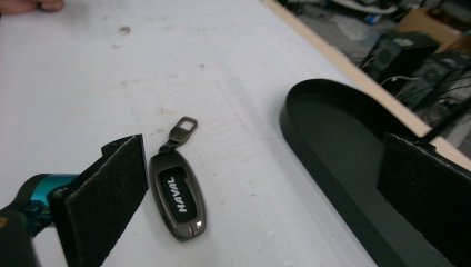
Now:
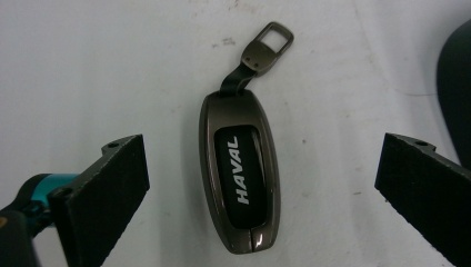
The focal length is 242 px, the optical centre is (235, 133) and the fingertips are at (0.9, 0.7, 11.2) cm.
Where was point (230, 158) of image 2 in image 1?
[170, 188]
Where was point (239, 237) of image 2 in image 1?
[183, 228]
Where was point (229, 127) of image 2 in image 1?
[167, 170]
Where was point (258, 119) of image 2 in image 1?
[184, 163]
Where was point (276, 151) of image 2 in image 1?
[199, 183]
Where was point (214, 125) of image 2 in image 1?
[158, 170]
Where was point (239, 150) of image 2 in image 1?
[175, 183]
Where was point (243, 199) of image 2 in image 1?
[183, 209]
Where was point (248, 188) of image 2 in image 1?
[184, 202]
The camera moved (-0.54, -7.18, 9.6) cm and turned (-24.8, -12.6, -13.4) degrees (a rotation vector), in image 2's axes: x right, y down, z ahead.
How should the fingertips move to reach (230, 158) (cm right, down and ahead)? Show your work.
Same point in image 1: (170, 188)
Lens distortion: small
Corrected for the turn = (170, 188) rotated by (24.8, 12.6, 13.4) degrees = (226, 72)
Disparity in y = 72 − 158 = -86 px
Pixels from centre = 72 − 133 = -61 px
Depth = (focal length × move down − pixels from centre × move ahead) / disparity = (242 × (-7.18) − (-61) × 9.6) / (-86) = (-1737.56 − (-585.6)) / (-86) = -1151.96 / (-86) = 13.4 cm
Right of the camera = (x − centre x) × depth / focal length = (230 − 235) × 13.4 / 242 = -0.3 cm
Down from the camera = (y − centre y) × depth / focal length = (158 − 133) × 13.4 / 242 = 1.4 cm
Offset = (right, down, depth) − fingertips = (-0.3, 1.4, 13.4) − (0.9, 0.7, 11.2) = (-1.2, 0.7, 2.2) cm
Between the fingers? no
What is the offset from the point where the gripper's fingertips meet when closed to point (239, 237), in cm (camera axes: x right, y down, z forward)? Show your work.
Same point in image 1: (183, 228)
Lens distortion: small
Corrected for the turn = (183, 228) rotated by (24.8, 12.6, 13.4) degrees = (232, 111)
Disparity in y = 111 − 237 = -126 px
Pixels from centre = 111 − 133 = -22 px
Depth = (focal length × move down − pixels from centre × move ahead) / disparity = (242 × (-7.18) − (-22) × 9.6) / (-126) = (-1737.56 − (-211.2)) / (-126) = -1526.36 / (-126) = 12.1 cm
Right of the camera = (x − centre x) × depth / focal length = (239 − 235) × 12.1 / 242 = 0.2 cm
Down from the camera = (y − centre y) × depth / focal length = (237 − 133) × 12.1 / 242 = 5.2 cm
Offset = (right, down, depth) − fingertips = (0.2, 5.2, 12.1) − (0.9, 0.7, 11.2) = (-0.7, 4.5, 0.9) cm
Between the fingers? no
